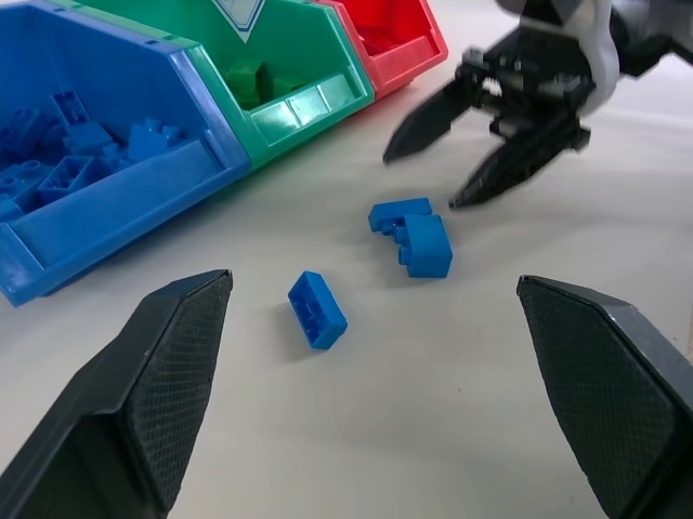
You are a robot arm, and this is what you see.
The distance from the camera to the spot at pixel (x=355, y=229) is 0.23 m.
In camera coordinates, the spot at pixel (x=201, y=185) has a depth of 0.21 m.
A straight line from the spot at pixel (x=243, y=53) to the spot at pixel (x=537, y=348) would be 0.34 m long.
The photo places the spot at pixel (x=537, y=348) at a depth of 0.10 m.
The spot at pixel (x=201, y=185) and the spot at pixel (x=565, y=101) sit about 0.19 m from each other.
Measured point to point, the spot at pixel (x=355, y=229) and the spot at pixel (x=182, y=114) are 0.11 m apart.
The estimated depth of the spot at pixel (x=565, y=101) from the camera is 0.22 m.
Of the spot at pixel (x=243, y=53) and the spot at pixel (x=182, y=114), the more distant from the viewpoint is the spot at pixel (x=243, y=53).
